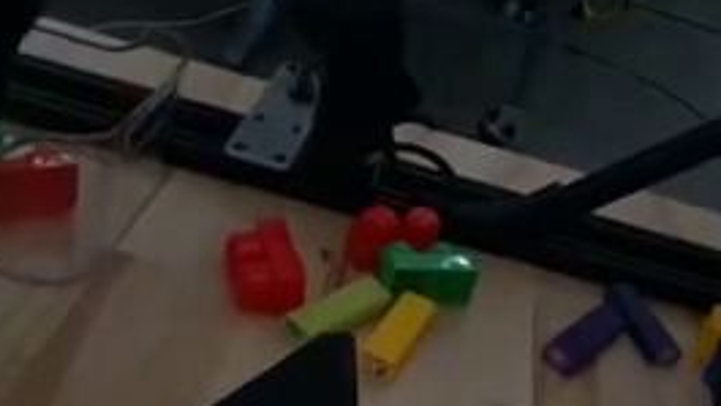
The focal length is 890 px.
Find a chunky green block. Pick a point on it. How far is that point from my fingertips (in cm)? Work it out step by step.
Where the fingertips would meet: pixel (548, 380), depth ≈ 11.0 cm
Chunky green block: pixel (439, 273), depth ≈ 59.0 cm
Forward = object depth - fingertip depth = 59.0 - 11.0 = 48.0 cm
Right of the fingertips ≈ -2.8 cm
Down from the fingertips ≈ 1.3 cm
Straight-line distance = √(forward² + right² + down²) = √(48.0² + (-2.8)² + 1.3²) = 48.1 cm
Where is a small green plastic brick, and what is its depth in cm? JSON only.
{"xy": [360, 301], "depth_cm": 56.2}
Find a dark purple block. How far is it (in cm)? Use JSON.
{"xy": [589, 336], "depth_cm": 61.1}
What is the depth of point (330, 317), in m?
0.542
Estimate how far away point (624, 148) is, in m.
3.102
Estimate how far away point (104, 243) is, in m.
0.560
